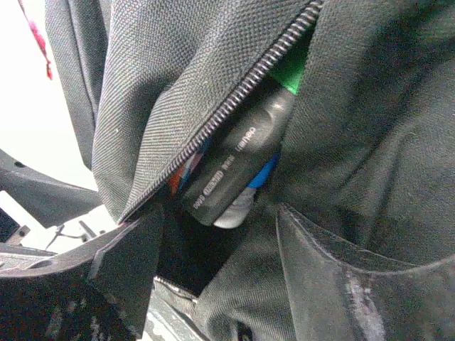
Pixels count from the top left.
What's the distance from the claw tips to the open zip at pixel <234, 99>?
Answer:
approximately 71mm
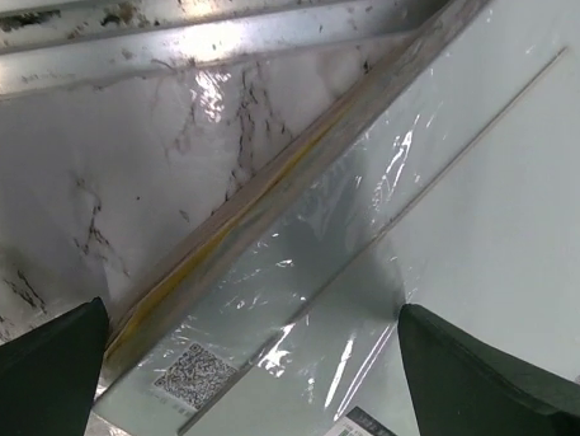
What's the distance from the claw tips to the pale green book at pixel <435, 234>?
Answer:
approximately 59mm
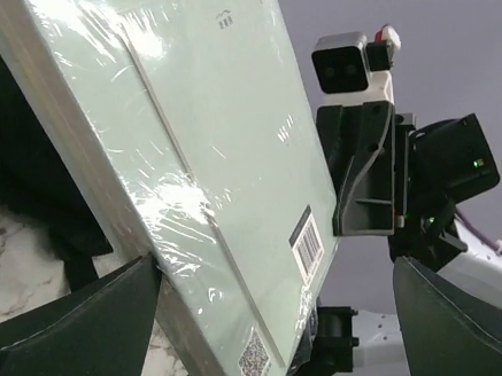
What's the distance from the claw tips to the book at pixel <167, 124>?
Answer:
approximately 59mm
